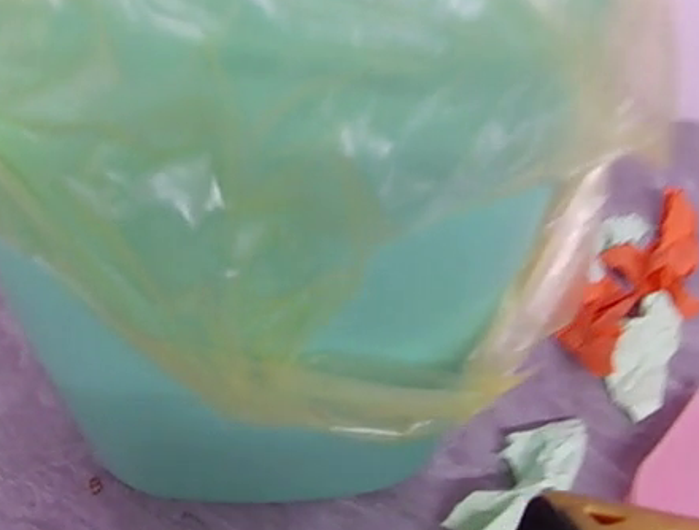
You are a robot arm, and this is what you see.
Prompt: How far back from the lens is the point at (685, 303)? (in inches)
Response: about 16 inches

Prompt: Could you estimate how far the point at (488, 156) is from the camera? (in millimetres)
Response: about 132 millimetres

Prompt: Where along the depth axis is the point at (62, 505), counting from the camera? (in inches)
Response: about 12 inches

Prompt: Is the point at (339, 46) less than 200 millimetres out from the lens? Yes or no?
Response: yes

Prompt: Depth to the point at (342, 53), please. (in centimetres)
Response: about 11 centimetres

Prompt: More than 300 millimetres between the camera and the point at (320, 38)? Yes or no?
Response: no

